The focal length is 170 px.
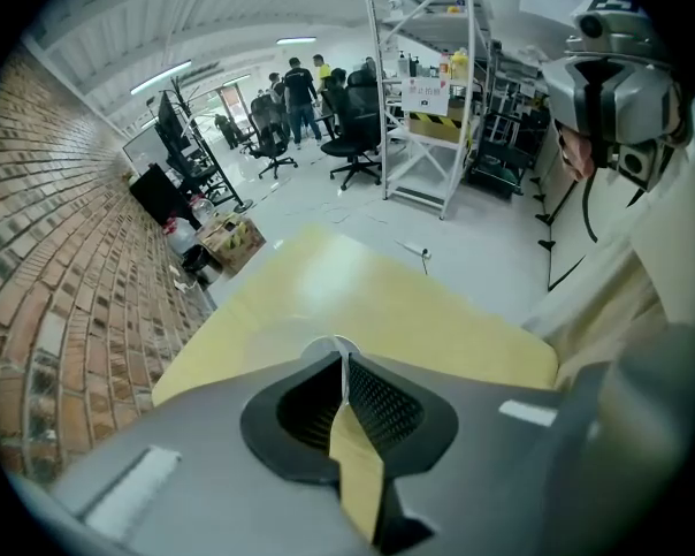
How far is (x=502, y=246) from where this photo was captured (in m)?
1.119

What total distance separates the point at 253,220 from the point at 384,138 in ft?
5.094

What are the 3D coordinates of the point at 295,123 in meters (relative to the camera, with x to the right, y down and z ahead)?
(-1.068, -3.215, 2.772)

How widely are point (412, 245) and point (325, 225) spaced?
0.773 metres

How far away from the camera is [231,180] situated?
2594 mm

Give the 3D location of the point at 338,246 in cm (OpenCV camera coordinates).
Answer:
(-1.8, -6.6, 36.2)

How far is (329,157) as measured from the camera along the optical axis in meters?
2.323

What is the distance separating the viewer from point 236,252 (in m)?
1.260

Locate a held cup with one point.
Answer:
[329,345]

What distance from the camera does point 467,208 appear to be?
1.372 meters

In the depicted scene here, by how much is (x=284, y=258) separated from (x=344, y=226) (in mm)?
1172

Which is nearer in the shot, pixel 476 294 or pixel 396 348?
pixel 396 348

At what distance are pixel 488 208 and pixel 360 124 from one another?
4.880 feet

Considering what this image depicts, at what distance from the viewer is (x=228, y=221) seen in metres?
1.296

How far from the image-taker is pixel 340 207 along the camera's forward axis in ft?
5.278

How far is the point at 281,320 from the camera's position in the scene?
29.3 cm

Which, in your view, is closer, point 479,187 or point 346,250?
point 346,250

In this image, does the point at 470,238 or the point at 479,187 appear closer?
the point at 470,238
